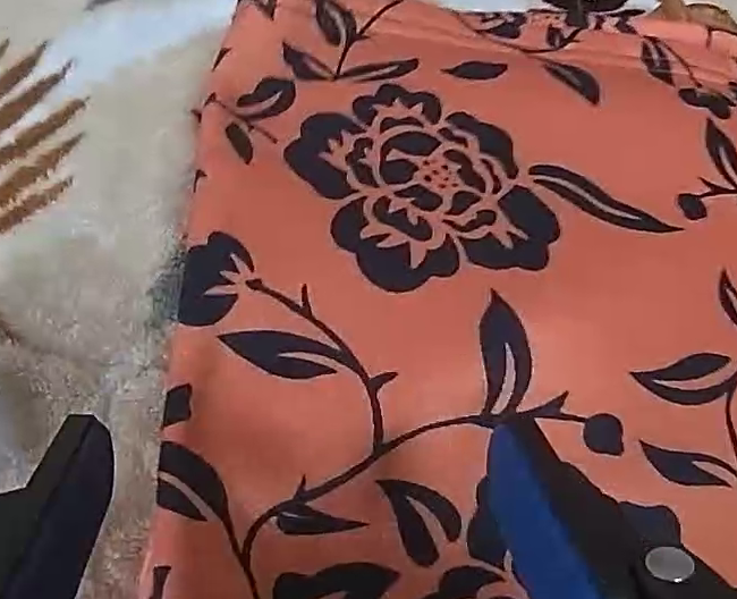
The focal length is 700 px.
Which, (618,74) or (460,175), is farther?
(618,74)

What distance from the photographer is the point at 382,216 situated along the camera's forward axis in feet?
0.651

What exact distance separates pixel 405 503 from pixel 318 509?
0.021 metres

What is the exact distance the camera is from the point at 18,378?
6.88 inches

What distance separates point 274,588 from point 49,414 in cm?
7.8

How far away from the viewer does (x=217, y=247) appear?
0.608 feet

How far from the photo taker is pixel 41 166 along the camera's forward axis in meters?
0.223

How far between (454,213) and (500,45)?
0.087m

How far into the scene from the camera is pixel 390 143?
0.213 meters

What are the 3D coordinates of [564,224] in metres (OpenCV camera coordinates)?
(0.059, -0.022, 0.204)

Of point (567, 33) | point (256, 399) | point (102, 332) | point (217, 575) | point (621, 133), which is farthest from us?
point (567, 33)

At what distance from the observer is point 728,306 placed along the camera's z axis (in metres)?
0.196

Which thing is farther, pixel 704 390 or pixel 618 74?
pixel 618 74

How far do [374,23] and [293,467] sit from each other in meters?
0.162

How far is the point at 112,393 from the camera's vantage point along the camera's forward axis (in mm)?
183

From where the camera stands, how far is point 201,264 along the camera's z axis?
0.182m

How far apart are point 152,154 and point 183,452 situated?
12.1 centimetres

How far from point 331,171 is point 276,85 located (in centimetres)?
4.0

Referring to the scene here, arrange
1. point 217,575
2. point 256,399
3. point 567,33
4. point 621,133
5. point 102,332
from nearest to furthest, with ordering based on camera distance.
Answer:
point 217,575 < point 256,399 < point 102,332 < point 621,133 < point 567,33

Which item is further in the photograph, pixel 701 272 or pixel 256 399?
pixel 701 272

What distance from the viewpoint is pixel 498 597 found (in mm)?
152

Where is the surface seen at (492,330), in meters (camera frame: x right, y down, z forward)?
(0.033, 0.008, 0.184)

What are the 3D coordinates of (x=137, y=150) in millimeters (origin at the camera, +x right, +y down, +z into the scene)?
(-81, -52, 232)
